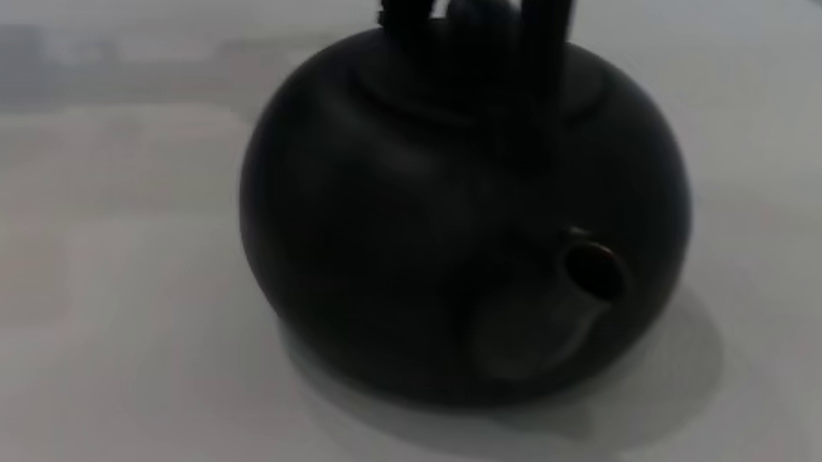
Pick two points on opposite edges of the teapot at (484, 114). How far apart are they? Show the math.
Actual size ≈ 11.0 cm
Edges: (355, 36), (689, 239)
Size in pixels = sqrt((689 - 355)^2 + (239 - 36)^2) = 391 px
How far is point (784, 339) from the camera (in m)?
0.354
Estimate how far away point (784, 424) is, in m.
0.319
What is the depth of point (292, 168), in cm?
29.5
